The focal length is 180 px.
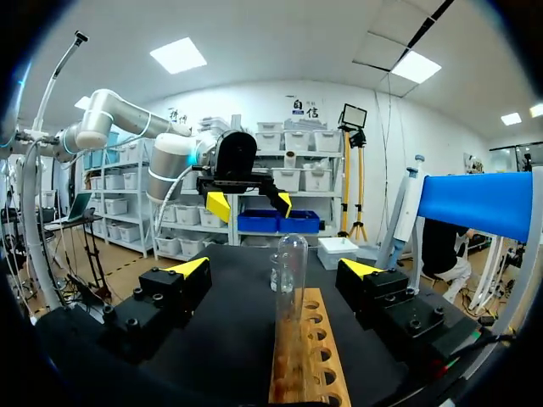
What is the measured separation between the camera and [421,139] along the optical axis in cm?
216.8

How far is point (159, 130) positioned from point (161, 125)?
19 millimetres

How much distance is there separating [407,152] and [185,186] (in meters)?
3.245

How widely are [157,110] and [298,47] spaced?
2553 mm

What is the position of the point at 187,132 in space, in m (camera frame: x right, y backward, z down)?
(-0.380, -0.672, -0.284)

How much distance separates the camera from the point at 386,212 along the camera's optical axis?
7.431 ft

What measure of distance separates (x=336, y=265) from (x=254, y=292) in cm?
25.8

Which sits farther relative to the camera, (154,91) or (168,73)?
(154,91)

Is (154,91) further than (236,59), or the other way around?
(154,91)

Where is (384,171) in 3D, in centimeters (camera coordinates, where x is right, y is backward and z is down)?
(159.3, -222.8, -38.7)

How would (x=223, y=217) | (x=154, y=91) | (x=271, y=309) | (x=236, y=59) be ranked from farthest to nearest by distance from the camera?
(x=154, y=91), (x=236, y=59), (x=271, y=309), (x=223, y=217)

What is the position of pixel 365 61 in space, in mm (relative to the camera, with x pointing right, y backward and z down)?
(1147, -1552, -1739)

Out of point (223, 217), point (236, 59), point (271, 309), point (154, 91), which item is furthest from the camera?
point (154, 91)

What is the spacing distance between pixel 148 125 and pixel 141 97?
303.3 cm

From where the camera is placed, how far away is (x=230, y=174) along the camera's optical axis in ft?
0.989

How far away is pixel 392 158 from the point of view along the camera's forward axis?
2229mm

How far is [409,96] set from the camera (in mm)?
2019

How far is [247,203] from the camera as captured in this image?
2.394 meters

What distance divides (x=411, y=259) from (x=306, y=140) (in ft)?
7.502

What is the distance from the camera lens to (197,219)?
1973 mm

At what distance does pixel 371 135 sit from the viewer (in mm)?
2223

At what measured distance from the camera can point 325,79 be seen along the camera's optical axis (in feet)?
7.067

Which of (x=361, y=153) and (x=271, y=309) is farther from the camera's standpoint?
(x=361, y=153)
